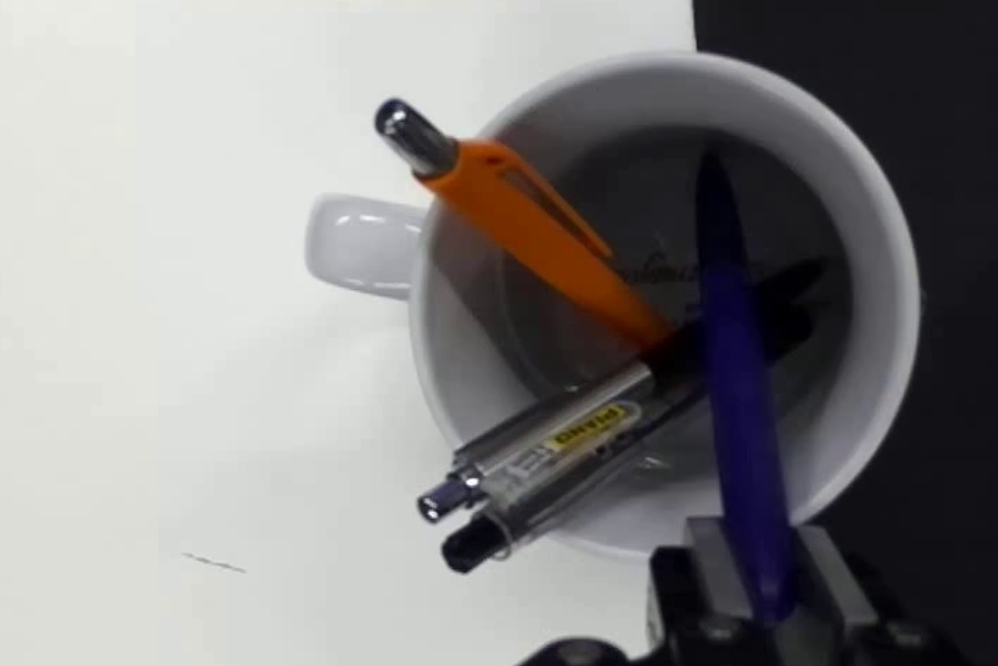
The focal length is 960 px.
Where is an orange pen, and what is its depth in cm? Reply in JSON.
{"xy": [475, 173], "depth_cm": 15.5}
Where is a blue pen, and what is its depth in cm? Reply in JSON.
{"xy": [736, 372], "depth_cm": 18.3}
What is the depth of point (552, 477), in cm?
16.5
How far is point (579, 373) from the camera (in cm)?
23.4
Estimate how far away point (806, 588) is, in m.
0.15
